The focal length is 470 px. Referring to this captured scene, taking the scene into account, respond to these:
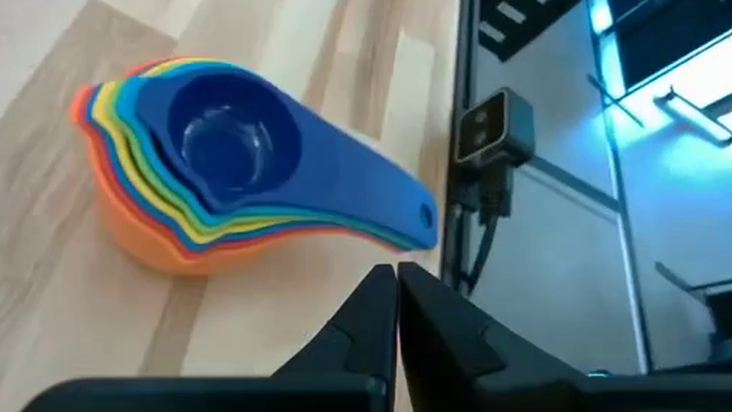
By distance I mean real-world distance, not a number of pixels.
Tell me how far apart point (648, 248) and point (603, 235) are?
1.087 ft

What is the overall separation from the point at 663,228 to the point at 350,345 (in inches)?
114.12

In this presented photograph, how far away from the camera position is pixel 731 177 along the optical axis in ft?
8.048

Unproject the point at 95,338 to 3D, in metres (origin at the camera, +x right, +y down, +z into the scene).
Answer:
(-0.108, 0.053, 0.183)

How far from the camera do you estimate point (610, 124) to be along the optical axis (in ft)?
9.011

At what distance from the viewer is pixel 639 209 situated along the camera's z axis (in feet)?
8.135

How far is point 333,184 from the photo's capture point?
0.188 m

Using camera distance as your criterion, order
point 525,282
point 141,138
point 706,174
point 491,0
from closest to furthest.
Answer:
1. point 141,138
2. point 491,0
3. point 525,282
4. point 706,174

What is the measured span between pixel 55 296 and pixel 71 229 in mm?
29

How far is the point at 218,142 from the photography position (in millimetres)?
177

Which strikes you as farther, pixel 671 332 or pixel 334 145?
pixel 671 332

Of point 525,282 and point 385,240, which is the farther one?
point 525,282

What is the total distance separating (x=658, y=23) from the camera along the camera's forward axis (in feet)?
10.052

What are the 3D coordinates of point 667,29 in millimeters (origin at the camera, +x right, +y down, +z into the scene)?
(1913, -1124, 3015)

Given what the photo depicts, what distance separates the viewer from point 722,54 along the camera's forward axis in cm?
279.0

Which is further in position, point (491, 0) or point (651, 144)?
point (651, 144)

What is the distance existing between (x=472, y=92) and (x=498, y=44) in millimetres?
466

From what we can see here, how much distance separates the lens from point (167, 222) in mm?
157

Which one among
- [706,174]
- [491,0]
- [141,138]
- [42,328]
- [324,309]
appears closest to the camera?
[141,138]

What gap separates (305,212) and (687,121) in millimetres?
3125

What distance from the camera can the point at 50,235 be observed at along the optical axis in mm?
188

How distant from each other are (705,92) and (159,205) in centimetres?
344.4

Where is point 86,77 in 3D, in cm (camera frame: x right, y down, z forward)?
(-13.6, -6.3, 22.3)
